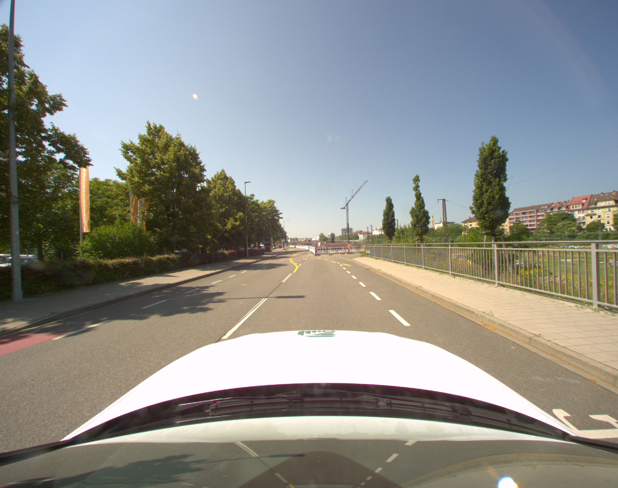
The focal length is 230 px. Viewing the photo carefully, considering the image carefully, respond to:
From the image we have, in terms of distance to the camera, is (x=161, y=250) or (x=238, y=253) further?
(x=238, y=253)

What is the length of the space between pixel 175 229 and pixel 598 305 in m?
21.1

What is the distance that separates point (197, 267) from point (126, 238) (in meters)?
4.82

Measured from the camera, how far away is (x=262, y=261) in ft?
81.6

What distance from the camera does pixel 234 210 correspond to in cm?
3305

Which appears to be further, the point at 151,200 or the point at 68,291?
the point at 151,200

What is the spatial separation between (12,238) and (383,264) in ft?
53.9

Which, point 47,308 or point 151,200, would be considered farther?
point 151,200

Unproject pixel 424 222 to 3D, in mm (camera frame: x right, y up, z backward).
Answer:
(7850, 1385, -16333)

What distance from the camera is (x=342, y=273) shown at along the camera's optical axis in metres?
12.0

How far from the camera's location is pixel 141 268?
12.3m

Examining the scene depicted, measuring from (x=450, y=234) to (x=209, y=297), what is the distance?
50531 mm

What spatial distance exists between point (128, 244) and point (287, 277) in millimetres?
10008

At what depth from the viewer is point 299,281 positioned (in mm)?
9898

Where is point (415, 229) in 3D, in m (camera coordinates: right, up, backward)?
(7.40, 0.97, -16.72)

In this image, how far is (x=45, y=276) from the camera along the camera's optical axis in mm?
7882

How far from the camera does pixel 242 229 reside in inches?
1154

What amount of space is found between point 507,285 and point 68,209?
25518mm

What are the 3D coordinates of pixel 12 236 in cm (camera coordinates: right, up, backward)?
(-1020, 22, -783)

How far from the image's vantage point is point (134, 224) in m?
14.6

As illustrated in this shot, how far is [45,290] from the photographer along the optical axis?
7884 millimetres

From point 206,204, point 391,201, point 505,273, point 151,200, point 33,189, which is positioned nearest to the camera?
point 505,273

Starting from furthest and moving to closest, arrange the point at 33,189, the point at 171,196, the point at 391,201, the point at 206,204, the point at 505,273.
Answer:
the point at 391,201 > the point at 206,204 > the point at 171,196 > the point at 33,189 > the point at 505,273
